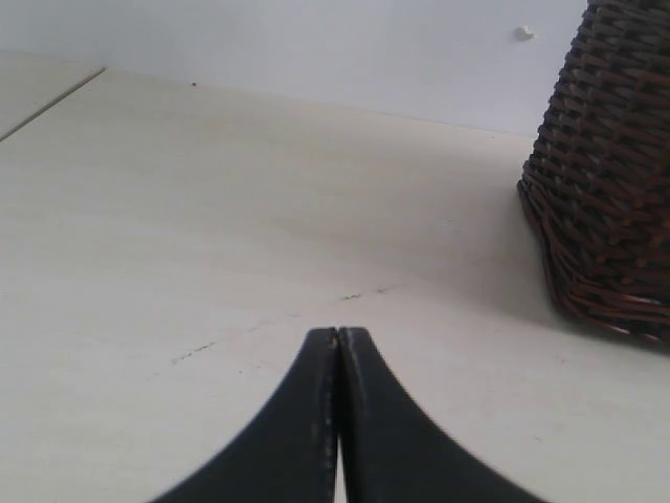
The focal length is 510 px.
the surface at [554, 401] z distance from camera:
0.320 meters
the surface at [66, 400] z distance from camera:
0.284 meters
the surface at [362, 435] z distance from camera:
0.074 meters
